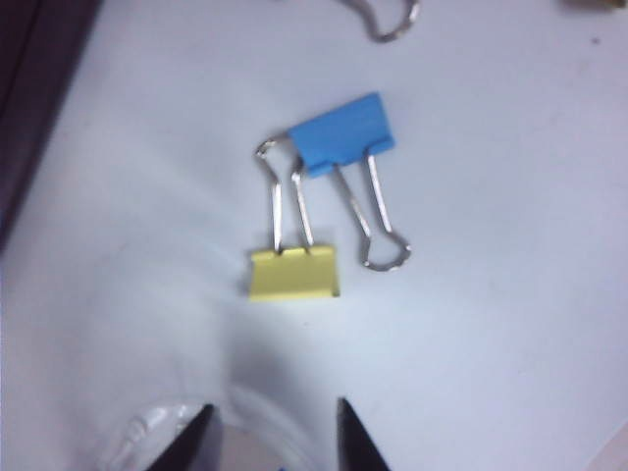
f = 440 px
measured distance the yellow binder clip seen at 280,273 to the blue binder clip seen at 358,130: 0.047 metres.
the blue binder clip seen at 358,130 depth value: 0.119 metres.
